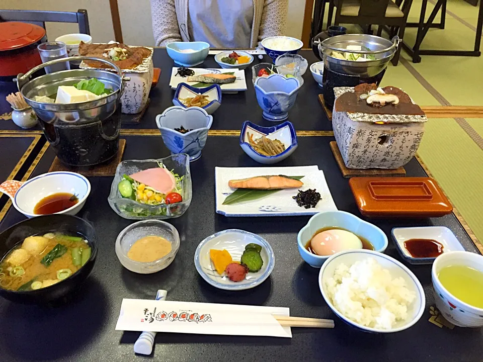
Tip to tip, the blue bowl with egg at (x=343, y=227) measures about 127 mm.
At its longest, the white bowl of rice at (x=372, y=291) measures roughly 138 mm.
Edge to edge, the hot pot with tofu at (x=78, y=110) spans 191 mm.
